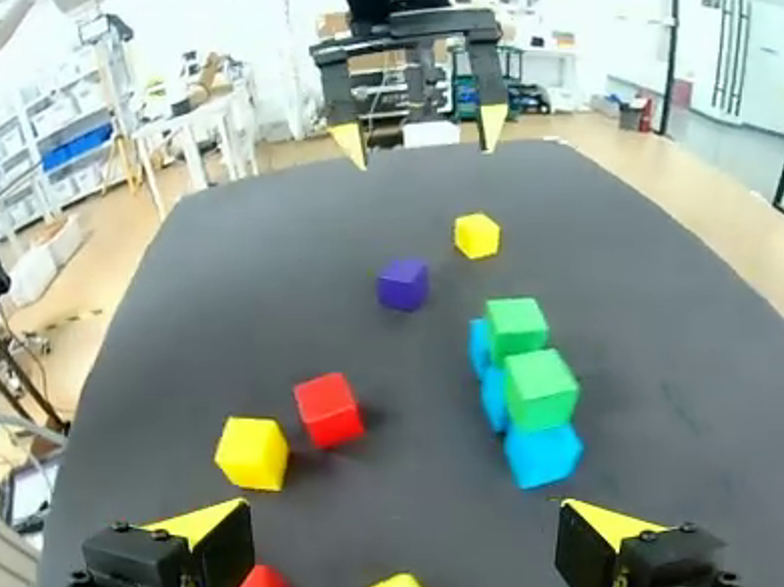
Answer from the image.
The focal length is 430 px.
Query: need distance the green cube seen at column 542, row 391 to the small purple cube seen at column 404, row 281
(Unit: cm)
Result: About 16.1 cm apart.
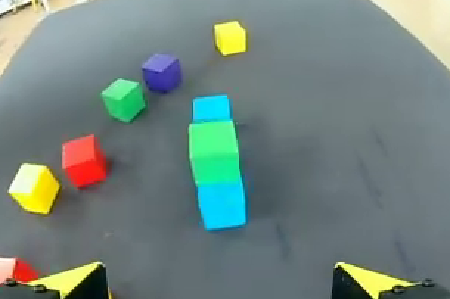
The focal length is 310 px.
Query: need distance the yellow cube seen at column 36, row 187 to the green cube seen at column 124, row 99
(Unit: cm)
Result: About 12.0 cm apart.
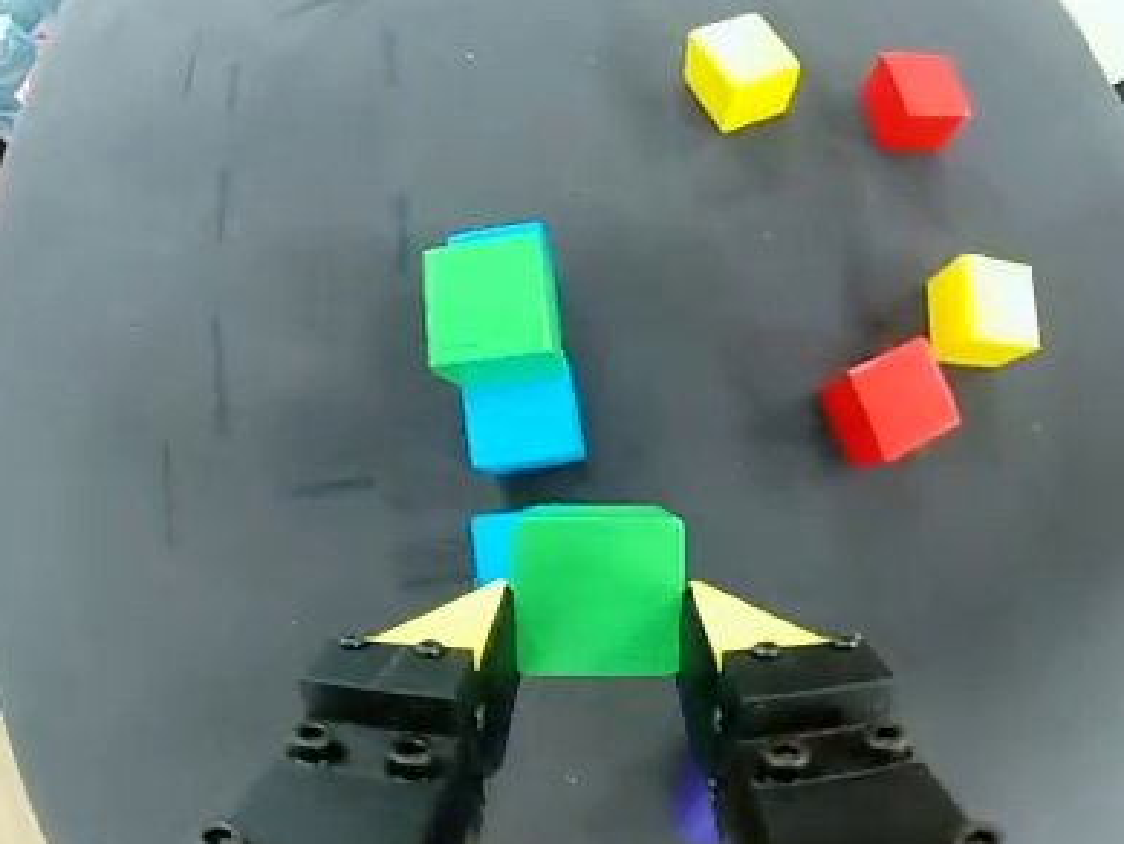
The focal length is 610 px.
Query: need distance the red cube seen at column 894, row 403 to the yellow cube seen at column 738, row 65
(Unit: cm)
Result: About 12.5 cm apart.
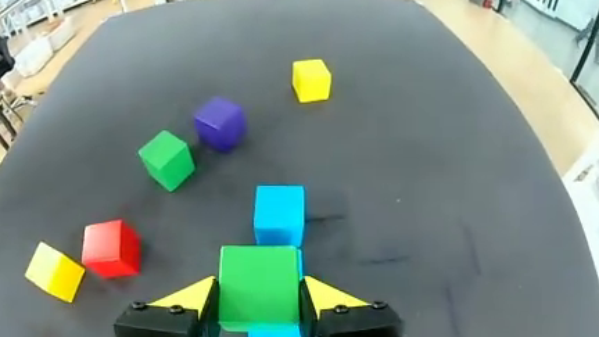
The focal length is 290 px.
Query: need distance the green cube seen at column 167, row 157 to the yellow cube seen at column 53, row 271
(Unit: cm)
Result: About 12.0 cm apart.
